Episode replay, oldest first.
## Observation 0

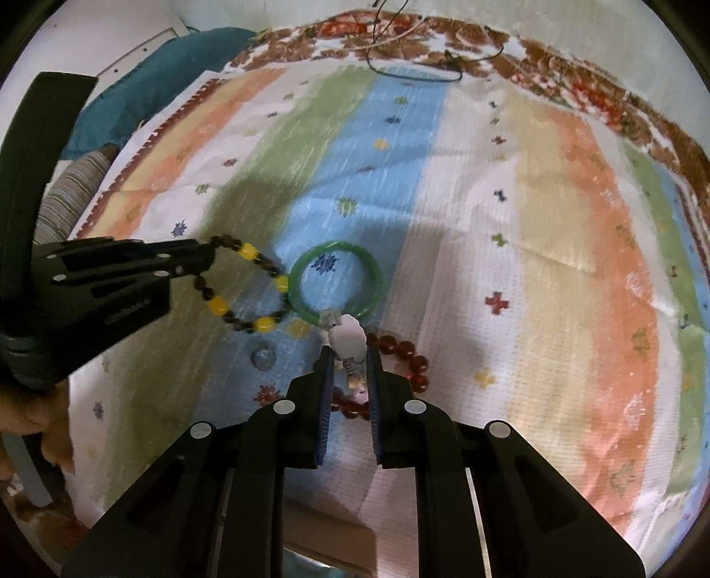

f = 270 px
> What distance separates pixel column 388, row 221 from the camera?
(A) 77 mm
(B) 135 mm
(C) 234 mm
C
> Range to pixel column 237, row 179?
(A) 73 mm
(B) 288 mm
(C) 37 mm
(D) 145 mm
B
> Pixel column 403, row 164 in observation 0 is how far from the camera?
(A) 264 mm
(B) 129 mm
A
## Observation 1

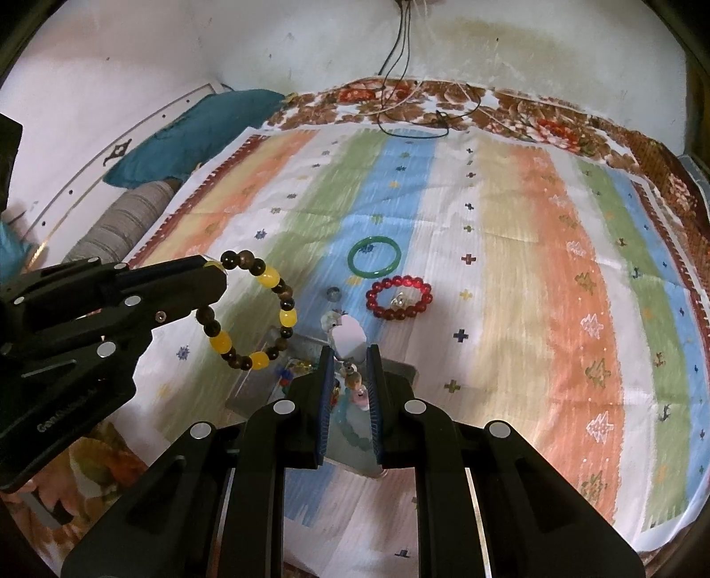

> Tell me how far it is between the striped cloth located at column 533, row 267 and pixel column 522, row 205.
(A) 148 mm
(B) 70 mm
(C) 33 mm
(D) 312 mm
A
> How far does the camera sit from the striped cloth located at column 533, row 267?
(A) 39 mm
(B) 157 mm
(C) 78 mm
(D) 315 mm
D
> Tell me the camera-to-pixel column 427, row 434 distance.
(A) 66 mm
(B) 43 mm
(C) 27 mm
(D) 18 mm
A
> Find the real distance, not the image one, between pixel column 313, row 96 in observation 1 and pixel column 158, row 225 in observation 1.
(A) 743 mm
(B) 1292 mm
A
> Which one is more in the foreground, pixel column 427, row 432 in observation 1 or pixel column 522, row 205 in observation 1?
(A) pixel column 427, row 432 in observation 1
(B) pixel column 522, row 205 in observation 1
A
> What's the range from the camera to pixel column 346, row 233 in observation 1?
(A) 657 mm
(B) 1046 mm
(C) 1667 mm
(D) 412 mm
D
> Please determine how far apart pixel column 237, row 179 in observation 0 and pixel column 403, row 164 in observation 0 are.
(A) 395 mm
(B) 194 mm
B
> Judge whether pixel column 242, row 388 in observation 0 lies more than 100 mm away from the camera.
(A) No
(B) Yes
B
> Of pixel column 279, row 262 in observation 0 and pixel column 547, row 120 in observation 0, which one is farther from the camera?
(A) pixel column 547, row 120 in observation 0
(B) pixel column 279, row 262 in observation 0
A
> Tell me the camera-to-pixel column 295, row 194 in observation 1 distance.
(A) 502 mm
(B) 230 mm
A
